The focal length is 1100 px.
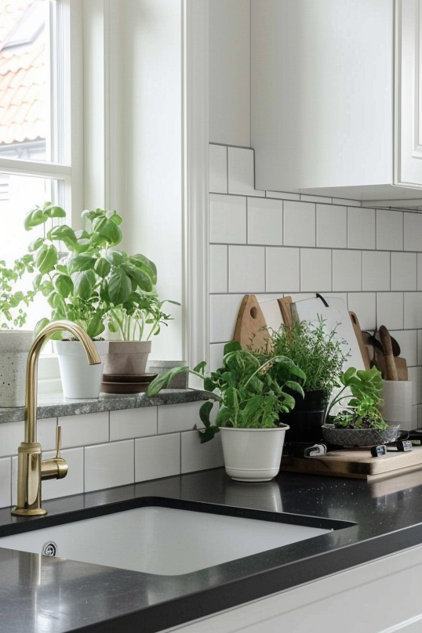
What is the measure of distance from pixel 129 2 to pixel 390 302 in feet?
3.61

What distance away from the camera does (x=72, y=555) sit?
1.89 m

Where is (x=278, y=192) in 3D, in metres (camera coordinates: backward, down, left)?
(-2.61, -0.30, -0.16)

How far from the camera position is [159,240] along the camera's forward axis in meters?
2.39

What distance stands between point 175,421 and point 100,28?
879 mm

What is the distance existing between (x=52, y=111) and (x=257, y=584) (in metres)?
1.32

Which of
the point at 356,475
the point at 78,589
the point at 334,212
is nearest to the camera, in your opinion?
the point at 78,589

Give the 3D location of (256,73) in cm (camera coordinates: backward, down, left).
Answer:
(-256, -57, -11)

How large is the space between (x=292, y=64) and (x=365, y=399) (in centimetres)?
78

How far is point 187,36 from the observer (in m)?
2.36

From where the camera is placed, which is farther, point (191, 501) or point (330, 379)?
point (330, 379)

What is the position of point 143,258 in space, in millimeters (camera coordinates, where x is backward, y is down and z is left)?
(-2267, -119, 140)

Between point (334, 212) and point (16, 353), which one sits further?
point (334, 212)

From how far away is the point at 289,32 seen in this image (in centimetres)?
250

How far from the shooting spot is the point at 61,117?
95.3 inches

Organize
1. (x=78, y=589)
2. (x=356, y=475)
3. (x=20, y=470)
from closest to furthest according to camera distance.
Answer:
1. (x=78, y=589)
2. (x=20, y=470)
3. (x=356, y=475)

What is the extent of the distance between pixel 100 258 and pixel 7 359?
33 centimetres

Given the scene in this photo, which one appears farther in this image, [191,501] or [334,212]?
[334,212]

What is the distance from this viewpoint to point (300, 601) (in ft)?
5.10

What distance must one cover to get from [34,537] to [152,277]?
66cm

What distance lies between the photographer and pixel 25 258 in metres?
2.17

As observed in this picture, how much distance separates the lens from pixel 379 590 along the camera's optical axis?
1.73m

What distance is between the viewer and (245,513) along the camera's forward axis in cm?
192
